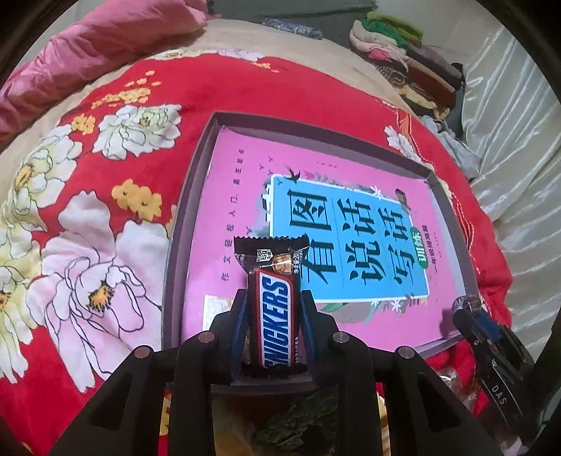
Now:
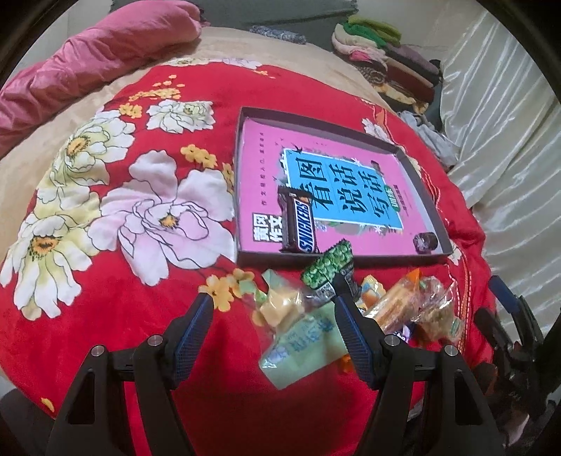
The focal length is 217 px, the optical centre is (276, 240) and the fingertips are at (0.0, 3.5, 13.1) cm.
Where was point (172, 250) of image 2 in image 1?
[95, 354]
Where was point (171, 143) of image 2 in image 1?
[107, 179]
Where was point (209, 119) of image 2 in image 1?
[170, 131]
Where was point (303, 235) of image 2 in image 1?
[271, 344]
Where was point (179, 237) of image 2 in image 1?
[102, 334]
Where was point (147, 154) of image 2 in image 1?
[78, 197]
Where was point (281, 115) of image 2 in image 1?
[272, 123]
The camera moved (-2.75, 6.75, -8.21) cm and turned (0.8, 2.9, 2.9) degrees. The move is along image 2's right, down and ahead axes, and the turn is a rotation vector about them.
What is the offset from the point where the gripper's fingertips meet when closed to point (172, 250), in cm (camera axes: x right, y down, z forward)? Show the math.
In image 1: (95, 354)
Lens distortion: too large to triangulate
Depth: about 15.7 cm
Right of the camera: about -8.2 cm
Down from the camera: about 0.8 cm
From the fingertips = (right, down, depth) - fingertips = (-8.2, 0.8, 15.7) - (0.0, 3.5, 13.1) = (-8.2, -2.7, 2.6) cm
Between the fingers? no
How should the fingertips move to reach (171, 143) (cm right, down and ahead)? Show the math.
In image 1: (107, 179)
Lens distortion: too large to triangulate
Depth: about 20.4 cm
Right of the camera: about -11.7 cm
Down from the camera: about -10.7 cm
From the fingertips = (right, down, depth) - fingertips = (-11.7, -10.7, 20.4) - (0.0, 3.5, 13.1) = (-11.7, -14.2, 7.3) cm
Between the fingers? no
